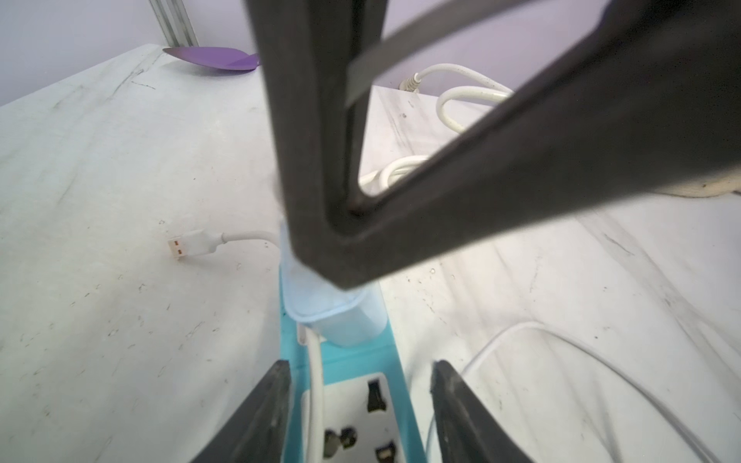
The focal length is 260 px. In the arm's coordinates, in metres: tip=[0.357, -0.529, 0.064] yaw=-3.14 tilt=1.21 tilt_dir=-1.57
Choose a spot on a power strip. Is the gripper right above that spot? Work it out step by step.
Power strip: at (361, 428)
Where the gripper would land: (366, 375)
Gap right in the image ≈ -0.002 m
Gap up in the image ≈ -0.015 m
Image right, in the arm's axes = (cos(yaw), sin(yaw)) = (cos(-3.14), sin(-3.14)) = (-1.000, -0.002)
Image up, in the arm's axes = (-sin(yaw), cos(yaw)) = (0.002, -1.000)
Move = gap right × image right + gap up × image up = -0.002 × (-1.000, -0.002) + (-0.015) × (0.002, -1.000) = (0.002, 0.015) m
Target = tip + move = (0.357, -0.529) + (0.002, 0.015) = (0.359, -0.514) m
Distance to move = √(0.002² + 0.015²) = 0.015 m
Lined up (within 0.02 m)? 0.015 < 0.02, so yes
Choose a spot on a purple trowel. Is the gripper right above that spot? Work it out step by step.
Purple trowel: at (243, 60)
Where the gripper would land: (366, 375)
Gap right in the image ≈ -0.172 m
Gap up in the image ≈ 0.378 m
Image right, in the arm's axes = (cos(yaw), sin(yaw)) = (cos(-3.14), sin(-3.14)) = (-1.000, -0.002)
Image up, in the arm's axes = (-sin(yaw), cos(yaw)) = (0.002, -1.000)
Move = gap right × image right + gap up × image up = -0.172 × (-1.000, -0.002) + 0.378 × (0.002, -1.000) = (0.173, -0.378) m
Target = tip + move = (0.357, -0.529) + (0.173, -0.378) = (0.530, -0.907) m
Distance to move = √(0.173² + (-0.378)²) = 0.416 m
Lined up (within 0.02 m)? 0.416 ≥ 0.02, so no
